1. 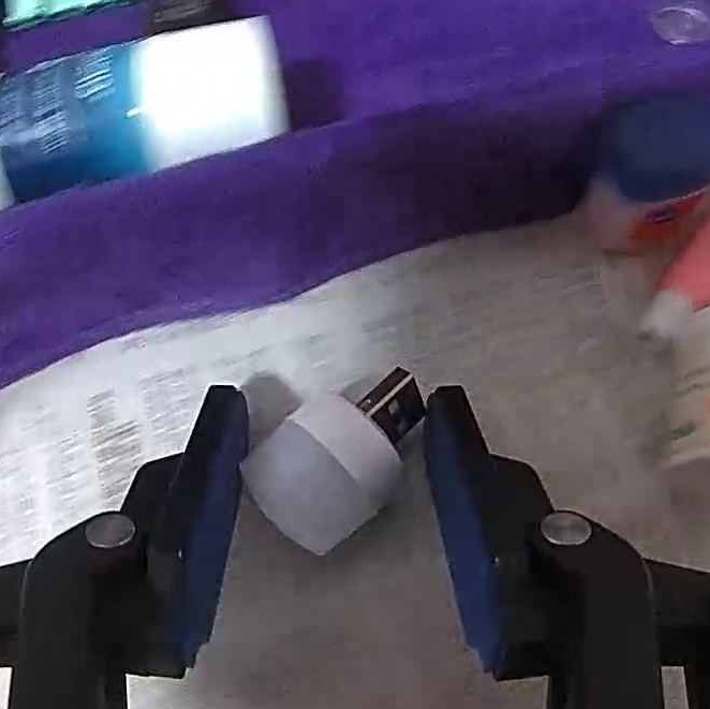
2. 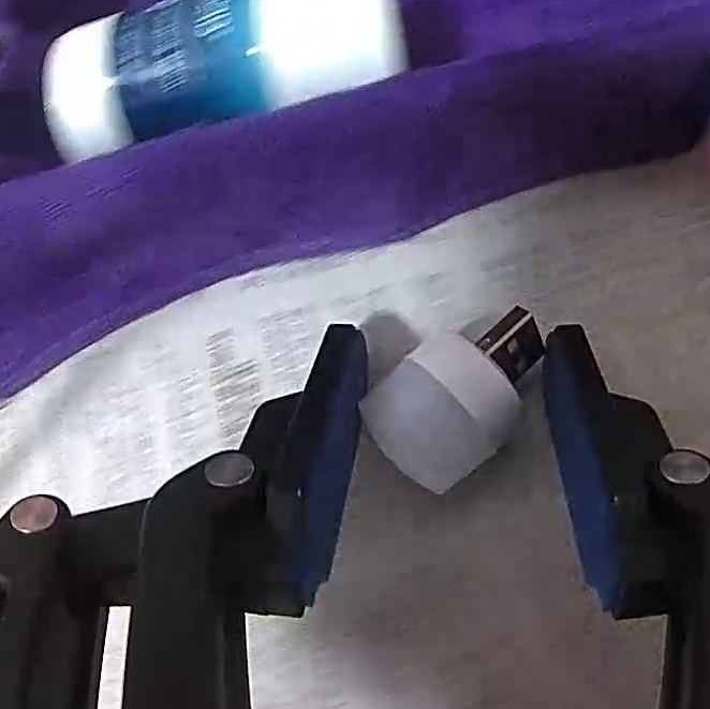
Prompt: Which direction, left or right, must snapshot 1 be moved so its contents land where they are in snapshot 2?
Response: right

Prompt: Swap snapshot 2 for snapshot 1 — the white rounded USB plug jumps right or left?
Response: left

